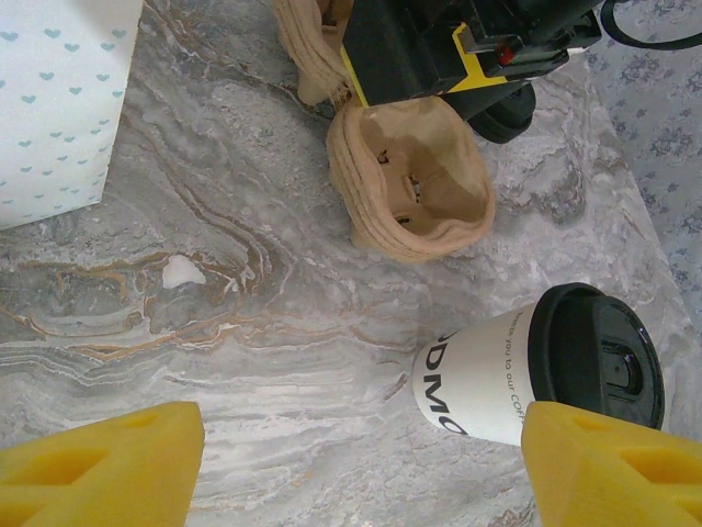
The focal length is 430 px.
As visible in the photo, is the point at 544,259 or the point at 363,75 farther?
the point at 544,259

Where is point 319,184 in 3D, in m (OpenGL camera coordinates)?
(-0.025, 0.053, -0.291)

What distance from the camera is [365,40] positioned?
0.668 feet

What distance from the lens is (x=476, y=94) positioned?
297 mm

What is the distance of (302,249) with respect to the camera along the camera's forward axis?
269 mm

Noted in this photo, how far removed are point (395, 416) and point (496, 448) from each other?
0.092 meters

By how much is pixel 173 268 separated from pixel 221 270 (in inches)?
0.97

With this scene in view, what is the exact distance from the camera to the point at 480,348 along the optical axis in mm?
235

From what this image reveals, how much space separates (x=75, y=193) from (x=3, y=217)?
28mm

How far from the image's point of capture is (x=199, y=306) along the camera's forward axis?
0.227 metres

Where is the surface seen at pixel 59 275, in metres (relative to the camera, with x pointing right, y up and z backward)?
(-0.138, -0.005, -0.198)

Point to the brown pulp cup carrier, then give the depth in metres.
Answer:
(417, 181), 0.301 metres

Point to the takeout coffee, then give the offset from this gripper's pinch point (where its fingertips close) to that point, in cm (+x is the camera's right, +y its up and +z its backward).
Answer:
(494,373), offset (6.9, -2.1, -12.5)

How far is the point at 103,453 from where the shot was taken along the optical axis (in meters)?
0.069

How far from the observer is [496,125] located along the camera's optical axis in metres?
0.394

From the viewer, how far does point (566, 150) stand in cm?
48.6

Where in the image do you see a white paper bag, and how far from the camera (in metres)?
[55,99], 0.128 metres

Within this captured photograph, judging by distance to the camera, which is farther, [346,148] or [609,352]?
[346,148]

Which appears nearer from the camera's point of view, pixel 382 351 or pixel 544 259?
pixel 382 351

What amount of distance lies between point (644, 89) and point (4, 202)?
2.418ft
